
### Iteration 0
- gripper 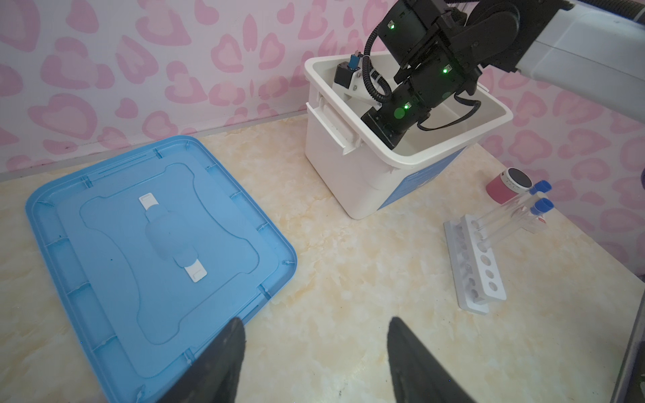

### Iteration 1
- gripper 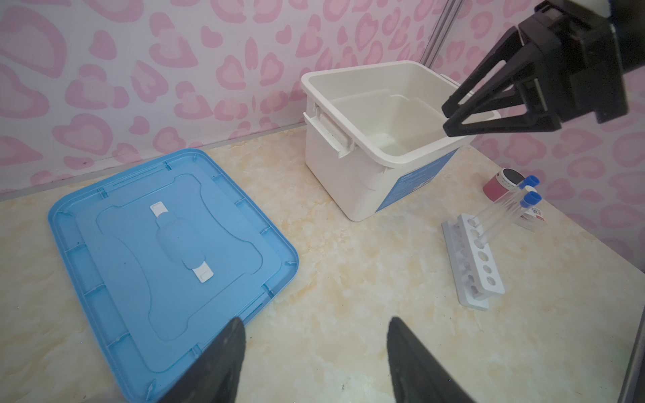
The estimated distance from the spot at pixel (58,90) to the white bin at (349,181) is 46.0 cm.

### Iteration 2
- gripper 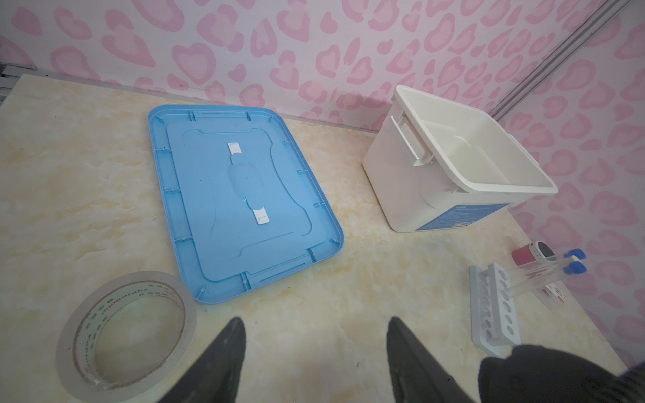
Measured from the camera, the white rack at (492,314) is 39.6 cm away.
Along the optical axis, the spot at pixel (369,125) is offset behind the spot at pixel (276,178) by 26.1 cm.
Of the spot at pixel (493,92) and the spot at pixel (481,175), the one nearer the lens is the spot at pixel (481,175).
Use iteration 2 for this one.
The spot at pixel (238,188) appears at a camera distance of 37.0 cm.
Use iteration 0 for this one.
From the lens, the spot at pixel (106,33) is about 31.5 cm away.
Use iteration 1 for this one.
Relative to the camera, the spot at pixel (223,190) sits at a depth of 42.3 cm.
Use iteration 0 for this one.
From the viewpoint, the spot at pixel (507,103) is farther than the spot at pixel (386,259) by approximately 24.0 cm.
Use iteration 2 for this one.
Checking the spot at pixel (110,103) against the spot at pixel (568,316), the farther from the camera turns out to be the spot at pixel (568,316).
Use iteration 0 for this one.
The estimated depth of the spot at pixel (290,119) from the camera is 54.6 cm.
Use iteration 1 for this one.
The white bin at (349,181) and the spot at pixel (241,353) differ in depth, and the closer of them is the spot at pixel (241,353).
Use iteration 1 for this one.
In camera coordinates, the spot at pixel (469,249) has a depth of 38.5 cm.
